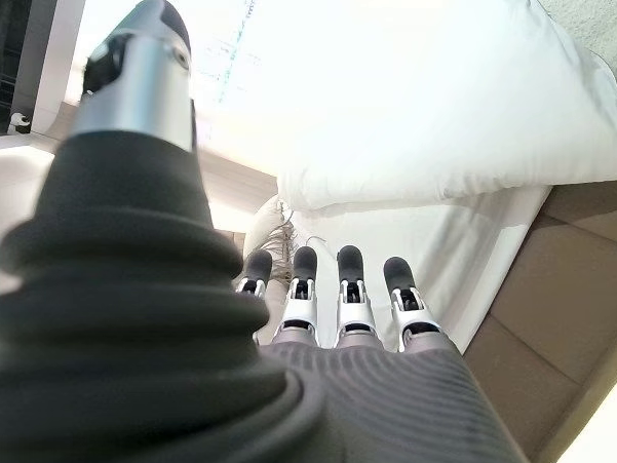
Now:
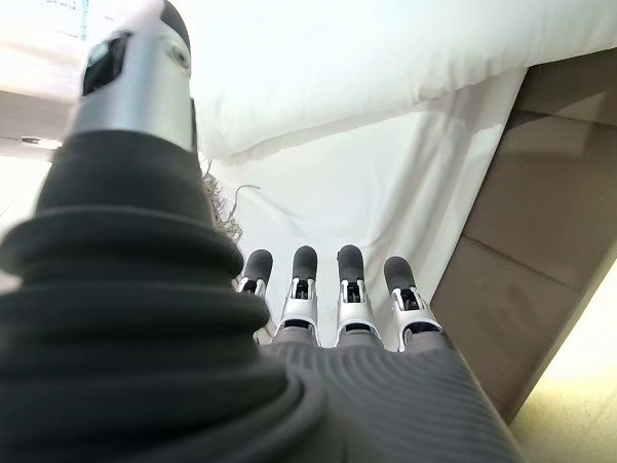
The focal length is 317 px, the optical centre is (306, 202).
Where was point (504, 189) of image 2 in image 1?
[525, 280]
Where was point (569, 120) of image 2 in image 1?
[583, 230]
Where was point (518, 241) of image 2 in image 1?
[533, 330]
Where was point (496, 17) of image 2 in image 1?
[501, 149]
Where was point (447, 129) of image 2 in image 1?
[472, 222]
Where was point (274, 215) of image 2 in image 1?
[331, 266]
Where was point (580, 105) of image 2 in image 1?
[593, 219]
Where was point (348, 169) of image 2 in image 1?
[391, 239]
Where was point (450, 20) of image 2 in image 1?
[468, 145]
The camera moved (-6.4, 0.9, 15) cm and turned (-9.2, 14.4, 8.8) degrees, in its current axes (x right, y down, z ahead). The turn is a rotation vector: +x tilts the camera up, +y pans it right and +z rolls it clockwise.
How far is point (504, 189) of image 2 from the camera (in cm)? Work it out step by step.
Same point in image 1: (525, 280)
Lens distortion: too large to triangulate
Depth by eye ≈ 47.0 cm
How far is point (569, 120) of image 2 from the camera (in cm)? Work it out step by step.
Same point in image 1: (583, 230)
Lens distortion: too large to triangulate
Depth by eye ≈ 42.2 cm
